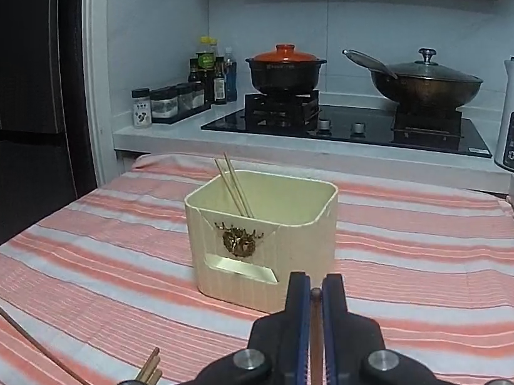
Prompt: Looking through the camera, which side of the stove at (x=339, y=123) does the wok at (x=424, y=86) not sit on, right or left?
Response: left

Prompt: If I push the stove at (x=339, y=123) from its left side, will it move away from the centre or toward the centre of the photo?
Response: away from the centre

